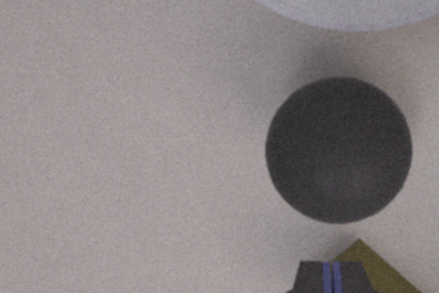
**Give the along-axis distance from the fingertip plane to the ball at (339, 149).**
The ball at (339, 149) is 7.0 cm ahead.

